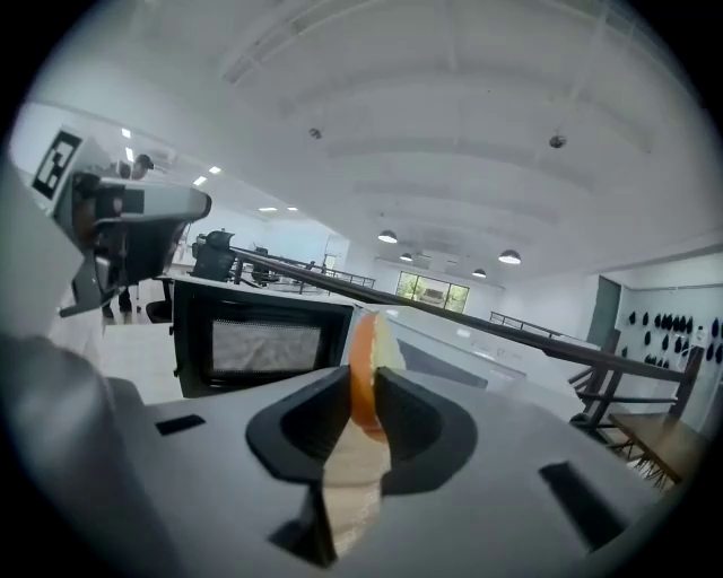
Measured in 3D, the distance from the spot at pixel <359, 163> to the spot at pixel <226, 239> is 352cm.
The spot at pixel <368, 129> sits 246cm from the camera.
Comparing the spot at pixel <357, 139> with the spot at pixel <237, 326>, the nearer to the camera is the spot at pixel <237, 326>.
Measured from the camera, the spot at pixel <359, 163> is 349cm away.
